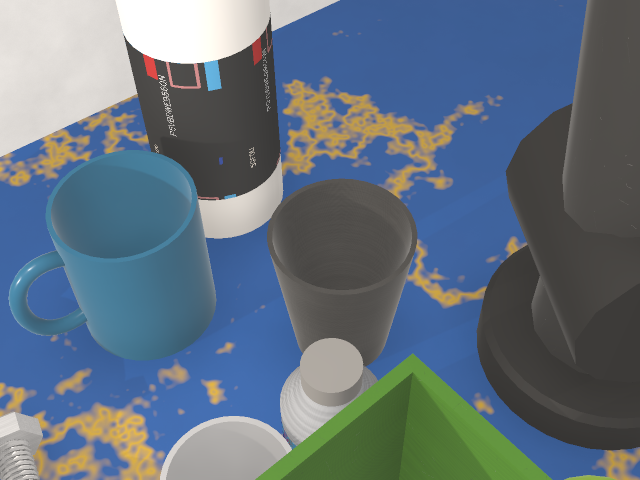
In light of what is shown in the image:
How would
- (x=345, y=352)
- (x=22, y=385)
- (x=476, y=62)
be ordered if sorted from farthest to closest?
(x=476, y=62)
(x=22, y=385)
(x=345, y=352)

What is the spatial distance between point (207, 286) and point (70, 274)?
0.086 m

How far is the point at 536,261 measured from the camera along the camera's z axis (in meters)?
0.467

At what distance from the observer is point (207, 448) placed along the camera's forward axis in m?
0.439

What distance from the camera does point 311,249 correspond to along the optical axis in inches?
20.90

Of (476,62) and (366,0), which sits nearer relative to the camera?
(476,62)

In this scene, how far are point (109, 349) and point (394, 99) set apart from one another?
304 mm

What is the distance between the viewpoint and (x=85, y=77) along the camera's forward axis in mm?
804

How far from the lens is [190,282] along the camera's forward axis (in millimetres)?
512

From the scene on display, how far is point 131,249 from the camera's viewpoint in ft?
1.917

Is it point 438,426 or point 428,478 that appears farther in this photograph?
point 428,478

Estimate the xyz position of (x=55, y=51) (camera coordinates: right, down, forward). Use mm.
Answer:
(-234, -167, 766)

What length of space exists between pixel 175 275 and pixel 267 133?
0.119m

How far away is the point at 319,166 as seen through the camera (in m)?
0.648

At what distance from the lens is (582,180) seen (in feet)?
1.310

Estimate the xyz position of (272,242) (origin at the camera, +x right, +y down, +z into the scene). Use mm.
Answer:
(-26, 1, 474)

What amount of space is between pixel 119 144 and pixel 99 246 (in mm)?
131

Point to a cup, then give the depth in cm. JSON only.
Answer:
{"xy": [342, 255], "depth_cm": 54.2}
